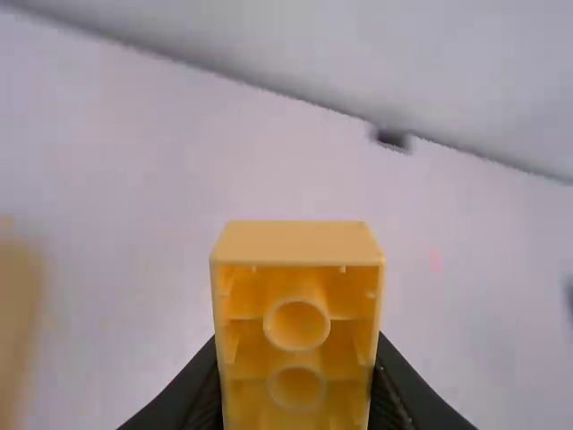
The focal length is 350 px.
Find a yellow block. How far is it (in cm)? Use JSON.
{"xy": [297, 244], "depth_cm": 6.7}
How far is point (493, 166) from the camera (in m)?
0.535
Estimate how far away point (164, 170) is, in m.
0.304
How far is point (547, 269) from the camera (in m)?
0.534
